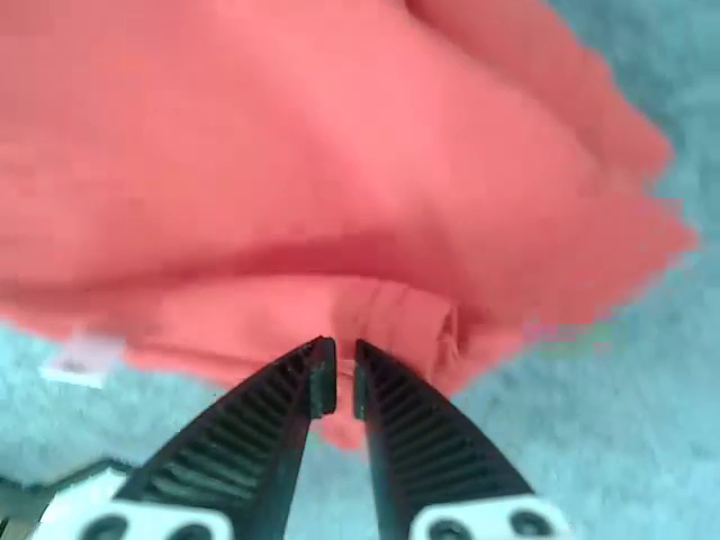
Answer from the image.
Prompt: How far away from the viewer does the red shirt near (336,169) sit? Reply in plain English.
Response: In camera coordinates, the red shirt near (336,169) has a depth of 14.4 centimetres.

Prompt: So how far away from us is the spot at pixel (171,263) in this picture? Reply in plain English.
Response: The spot at pixel (171,263) appears at a camera distance of 16.7 centimetres.

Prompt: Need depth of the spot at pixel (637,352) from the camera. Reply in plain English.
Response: The spot at pixel (637,352) sits 17.5 centimetres from the camera.

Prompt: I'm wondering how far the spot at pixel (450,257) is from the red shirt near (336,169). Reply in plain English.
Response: The real-world distance between the red shirt near (336,169) and the spot at pixel (450,257) is approximately 4.3 centimetres.

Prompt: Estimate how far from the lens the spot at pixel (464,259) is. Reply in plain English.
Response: From the look of it, the spot at pixel (464,259) is 15.4 centimetres from the camera.

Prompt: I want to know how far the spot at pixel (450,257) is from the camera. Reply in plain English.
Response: In camera coordinates, the spot at pixel (450,257) has a depth of 15.4 centimetres.

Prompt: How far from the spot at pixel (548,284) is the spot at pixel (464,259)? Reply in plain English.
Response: As the crow flies, the spot at pixel (464,259) to the spot at pixel (548,284) is 2.7 centimetres.

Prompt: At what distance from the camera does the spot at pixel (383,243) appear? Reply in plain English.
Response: Along the camera's viewing axis, the spot at pixel (383,243) is 15.4 centimetres out.

